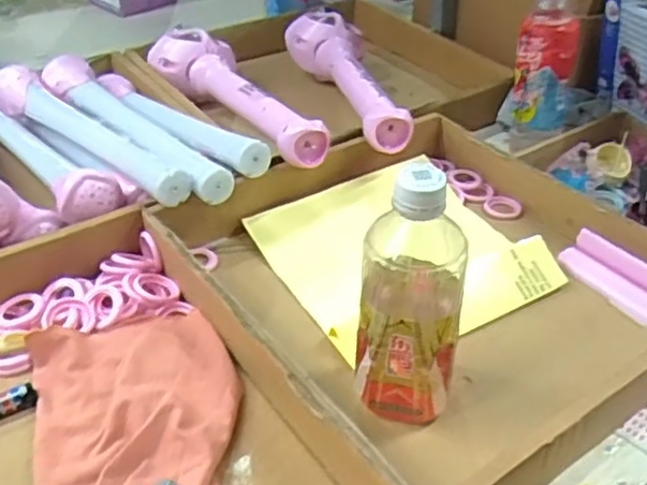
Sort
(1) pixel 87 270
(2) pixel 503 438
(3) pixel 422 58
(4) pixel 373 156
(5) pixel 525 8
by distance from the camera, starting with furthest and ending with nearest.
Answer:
(3) pixel 422 58 > (5) pixel 525 8 > (4) pixel 373 156 > (1) pixel 87 270 > (2) pixel 503 438

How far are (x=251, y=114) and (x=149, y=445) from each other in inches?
14.22

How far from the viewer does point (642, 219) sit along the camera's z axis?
647 millimetres

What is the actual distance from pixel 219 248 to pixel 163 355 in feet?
0.496

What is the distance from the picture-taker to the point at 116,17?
1.097m

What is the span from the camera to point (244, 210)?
66.1 centimetres

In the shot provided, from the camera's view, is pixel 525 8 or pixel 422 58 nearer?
pixel 525 8

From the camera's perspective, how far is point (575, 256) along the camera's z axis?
0.616m

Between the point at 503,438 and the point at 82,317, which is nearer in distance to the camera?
the point at 503,438

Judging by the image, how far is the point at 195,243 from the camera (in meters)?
0.657

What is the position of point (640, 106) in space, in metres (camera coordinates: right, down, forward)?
(0.356, -0.153, 0.752)

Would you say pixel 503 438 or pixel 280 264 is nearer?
pixel 503 438

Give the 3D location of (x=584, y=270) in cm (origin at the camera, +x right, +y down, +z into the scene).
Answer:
(23.4, 2.6, 60.7)

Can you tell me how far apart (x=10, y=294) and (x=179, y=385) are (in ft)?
0.574

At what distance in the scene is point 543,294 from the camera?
0.585 metres

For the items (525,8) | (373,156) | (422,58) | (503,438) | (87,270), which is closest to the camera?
(503,438)

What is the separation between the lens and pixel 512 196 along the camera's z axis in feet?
2.274

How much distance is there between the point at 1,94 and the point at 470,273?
52.3 cm

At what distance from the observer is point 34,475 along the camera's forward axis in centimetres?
45.2

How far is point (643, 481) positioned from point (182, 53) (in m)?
0.648

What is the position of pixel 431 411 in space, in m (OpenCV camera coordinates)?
(0.074, 0.115, 0.469)

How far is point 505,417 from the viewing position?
0.483 metres

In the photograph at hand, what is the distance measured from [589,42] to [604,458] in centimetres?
49.9
